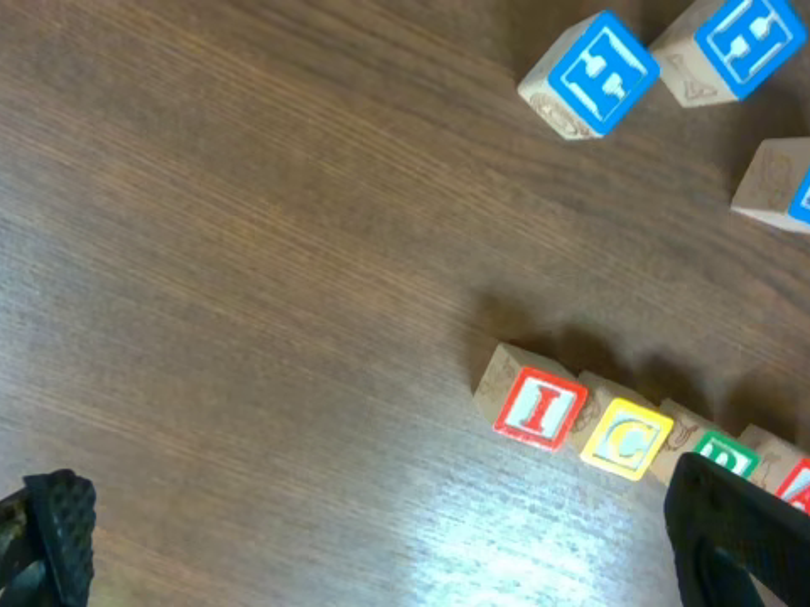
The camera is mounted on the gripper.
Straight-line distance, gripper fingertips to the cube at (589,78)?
16.3 cm

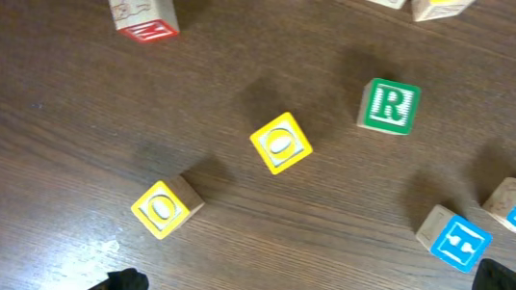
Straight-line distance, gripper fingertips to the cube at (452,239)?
14.7 cm

